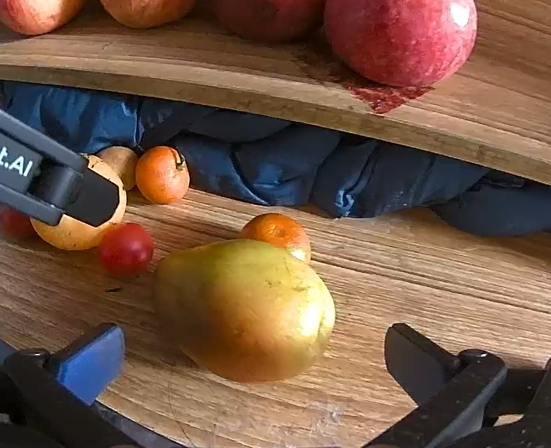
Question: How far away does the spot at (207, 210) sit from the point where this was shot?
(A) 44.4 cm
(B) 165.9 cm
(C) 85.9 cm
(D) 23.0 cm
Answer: D

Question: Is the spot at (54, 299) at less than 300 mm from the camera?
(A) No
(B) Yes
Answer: B

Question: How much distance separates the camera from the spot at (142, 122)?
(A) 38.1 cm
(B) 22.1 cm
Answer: B

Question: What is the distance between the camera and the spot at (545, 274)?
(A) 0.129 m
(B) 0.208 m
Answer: B

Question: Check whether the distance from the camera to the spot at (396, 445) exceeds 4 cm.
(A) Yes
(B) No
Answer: A

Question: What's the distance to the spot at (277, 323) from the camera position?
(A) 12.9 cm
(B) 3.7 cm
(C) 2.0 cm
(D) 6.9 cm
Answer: A

